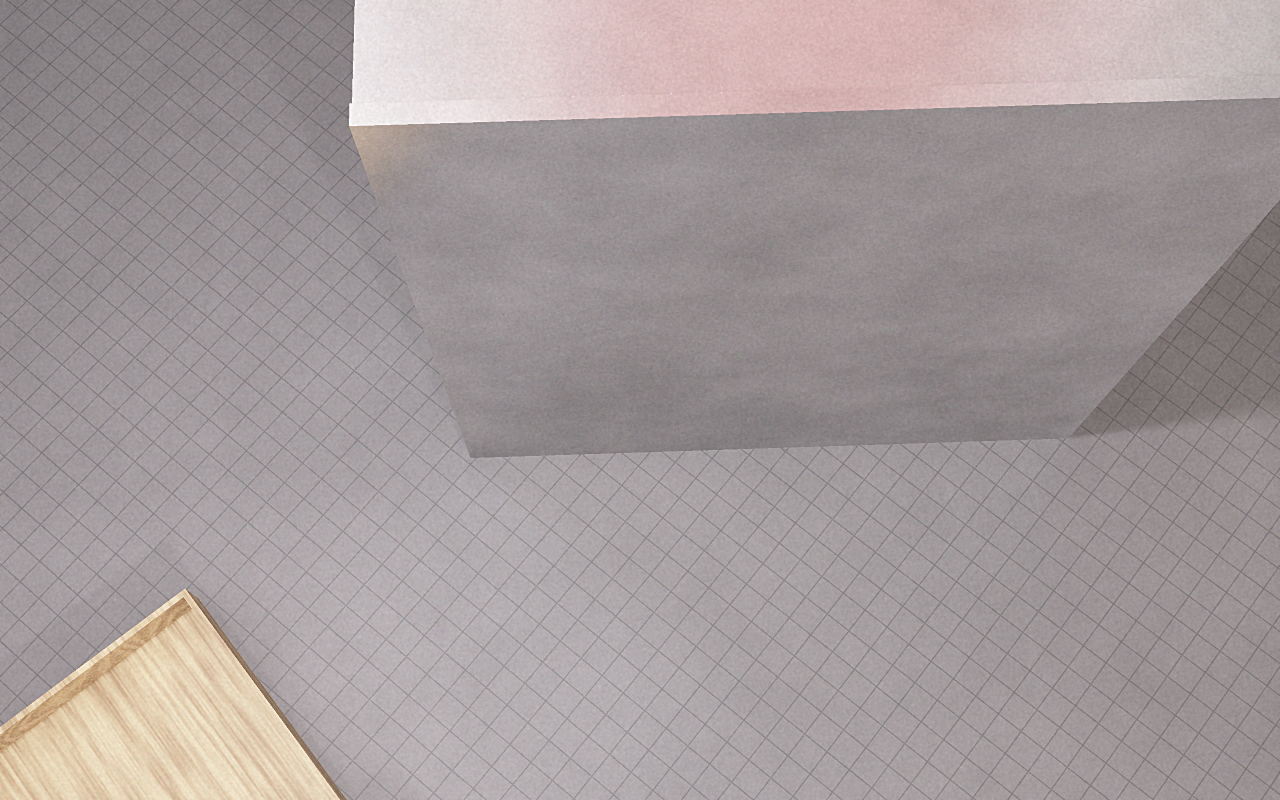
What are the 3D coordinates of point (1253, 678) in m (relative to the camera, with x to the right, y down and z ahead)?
(0.248, 0.112, 0.628)

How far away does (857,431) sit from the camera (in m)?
0.640

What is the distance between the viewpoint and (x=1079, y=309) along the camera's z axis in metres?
0.517

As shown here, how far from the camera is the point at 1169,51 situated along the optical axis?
1.279ft

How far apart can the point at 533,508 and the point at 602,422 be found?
5.8cm

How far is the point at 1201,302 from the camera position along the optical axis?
2.229 feet

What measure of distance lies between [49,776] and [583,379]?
0.267m

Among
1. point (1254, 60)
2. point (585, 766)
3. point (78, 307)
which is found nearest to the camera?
point (1254, 60)

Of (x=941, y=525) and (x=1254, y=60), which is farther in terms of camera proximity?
(x=941, y=525)

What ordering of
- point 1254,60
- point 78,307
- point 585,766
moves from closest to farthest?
1. point 1254,60
2. point 585,766
3. point 78,307

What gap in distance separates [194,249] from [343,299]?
7.1 cm

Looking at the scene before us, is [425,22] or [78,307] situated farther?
[78,307]

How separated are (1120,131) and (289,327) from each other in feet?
1.287

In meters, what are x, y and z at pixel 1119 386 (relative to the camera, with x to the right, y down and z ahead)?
(0.206, -0.006, 0.667)

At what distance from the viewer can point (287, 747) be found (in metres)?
0.616

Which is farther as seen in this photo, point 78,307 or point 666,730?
point 78,307

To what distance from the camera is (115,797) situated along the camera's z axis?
2.001 ft

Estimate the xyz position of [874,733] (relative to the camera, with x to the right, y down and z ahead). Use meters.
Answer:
(0.094, 0.133, 0.621)

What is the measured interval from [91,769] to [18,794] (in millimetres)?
29

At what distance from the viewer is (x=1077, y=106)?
386 millimetres

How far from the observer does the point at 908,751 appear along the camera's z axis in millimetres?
618

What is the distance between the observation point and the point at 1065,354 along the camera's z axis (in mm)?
559

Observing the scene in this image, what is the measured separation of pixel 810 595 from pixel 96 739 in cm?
29.1
